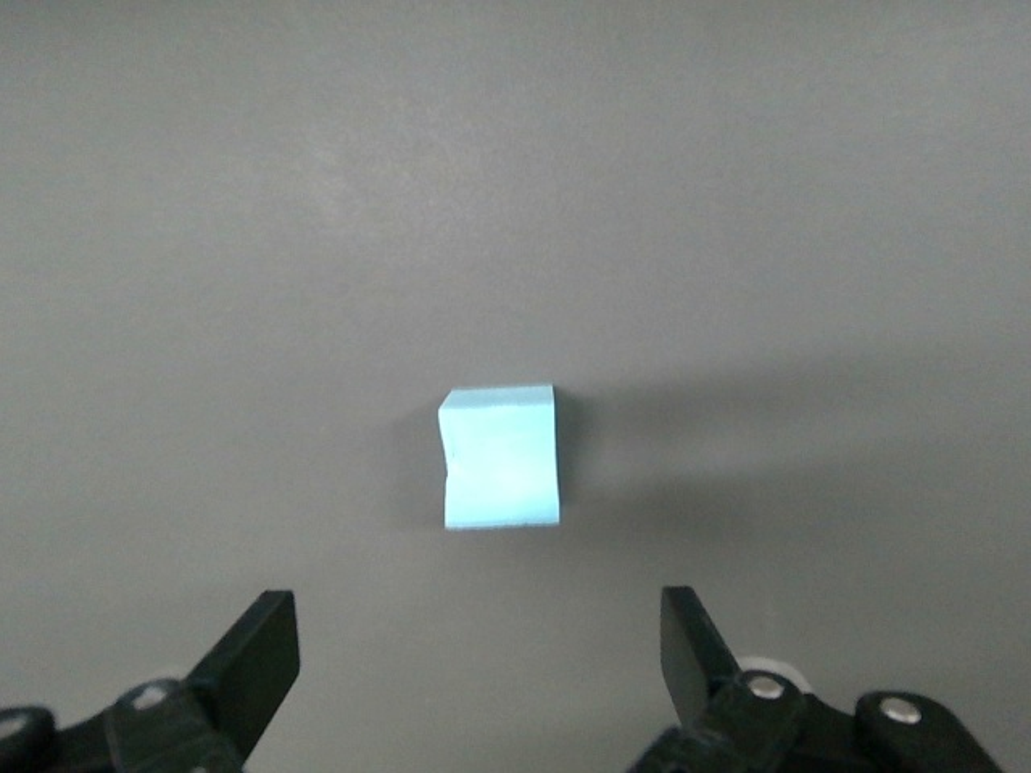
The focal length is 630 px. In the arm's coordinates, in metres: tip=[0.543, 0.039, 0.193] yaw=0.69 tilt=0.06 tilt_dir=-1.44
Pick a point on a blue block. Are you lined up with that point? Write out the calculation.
Blue block: at (495, 430)
Spot straight below the gripper: (507, 486)
Error right in the image ≈ -0.005 m
Error up in the image ≈ 0.026 m
Image right, in the arm's axes = (cos(yaw), sin(yaw)) = (cos(0.69), sin(0.69)) = (0.771, 0.637)
Image up, in the arm's axes = (-sin(yaw), cos(yaw)) = (-0.637, 0.771)
Move = error right × image right + error up × image up = -0.005 × (0.771, 0.637) + 0.026 × (-0.637, 0.771) = (-0.020, 0.017) m
Target = tip + move = (0.543, 0.039) + (-0.020, 0.017) = (0.523, 0.056) m
Length of the move = √((-0.020)² + 0.017²) = 0.026 m
Lined up (within 0.02 m)? 0.026 ≥ 0.02, so no
